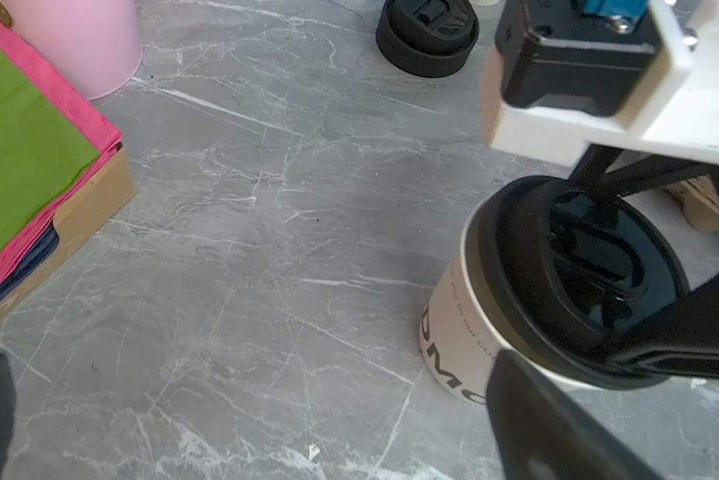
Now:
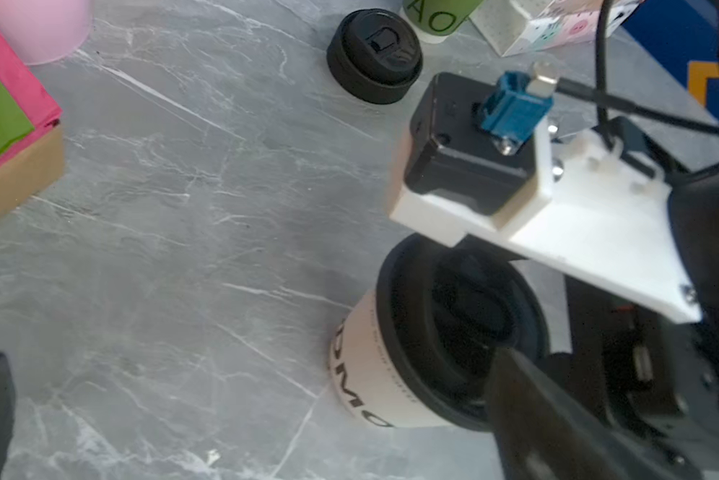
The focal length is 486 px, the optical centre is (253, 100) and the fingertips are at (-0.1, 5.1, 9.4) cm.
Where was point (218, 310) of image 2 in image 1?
[299, 306]
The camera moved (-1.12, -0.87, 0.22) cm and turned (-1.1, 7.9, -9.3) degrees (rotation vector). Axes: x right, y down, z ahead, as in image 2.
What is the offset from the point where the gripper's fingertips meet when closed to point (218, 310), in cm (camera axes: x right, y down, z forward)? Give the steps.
Match in image 1: (299, 306)
Lens distortion: small, but non-square pixels can throw off triangulation
Depth by eye ≈ 32.3 cm
Right of the camera ≈ -2.3 cm
Down from the camera ≈ 13.0 cm
From the fingertips = (right, down, depth) − fingertips = (-2.3, 13.0, 32.3) − (-0.1, 5.1, 9.4) = (-2.2, 7.9, 22.9) cm
Between the fingers? no
